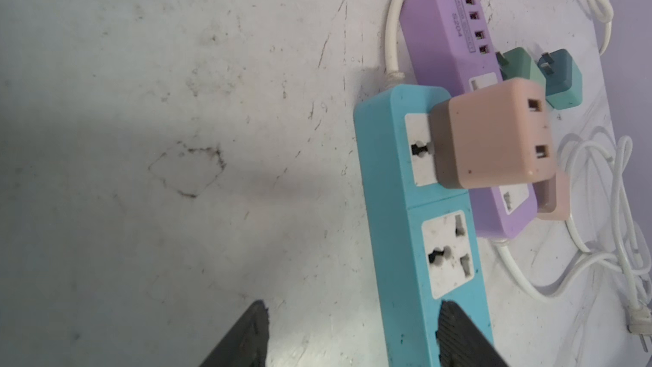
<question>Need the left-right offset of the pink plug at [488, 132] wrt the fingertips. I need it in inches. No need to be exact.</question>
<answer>It comes to 2 in right.</answer>
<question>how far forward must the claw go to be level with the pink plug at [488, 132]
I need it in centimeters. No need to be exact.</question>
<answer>Around 5 cm to go.</answer>
